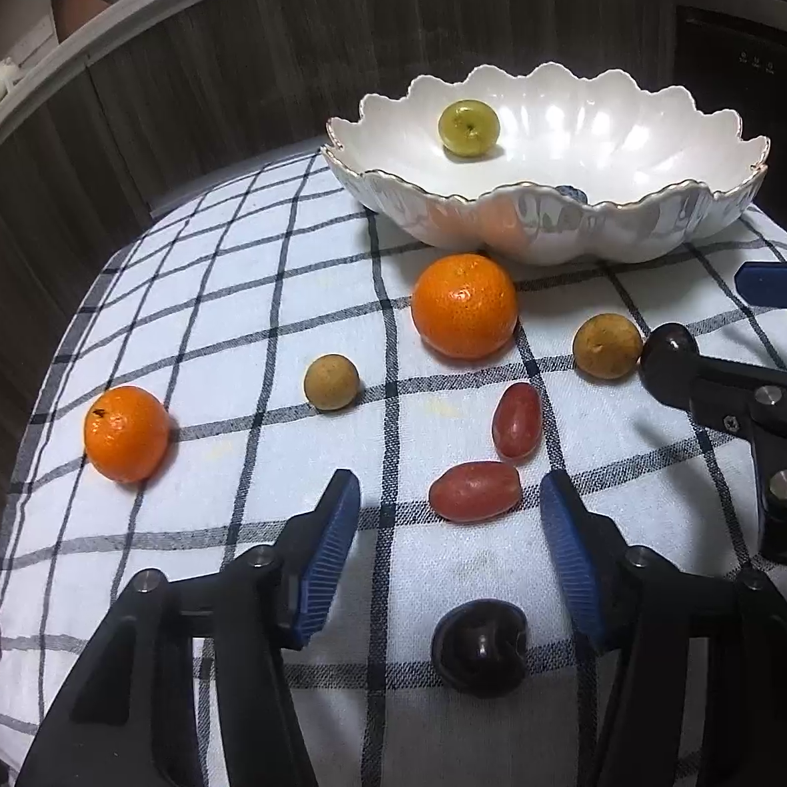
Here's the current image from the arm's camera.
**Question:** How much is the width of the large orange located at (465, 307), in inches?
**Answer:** about 1.7 inches

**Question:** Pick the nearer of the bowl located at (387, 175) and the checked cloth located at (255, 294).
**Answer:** the bowl

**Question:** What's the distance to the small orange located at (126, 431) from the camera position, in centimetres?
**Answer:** about 13.4 centimetres

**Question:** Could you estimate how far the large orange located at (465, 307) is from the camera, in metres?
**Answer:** about 0.154 metres

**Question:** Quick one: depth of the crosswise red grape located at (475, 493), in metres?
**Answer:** about 0.123 metres

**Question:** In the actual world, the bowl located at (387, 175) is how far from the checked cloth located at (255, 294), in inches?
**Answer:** about 4.8 inches

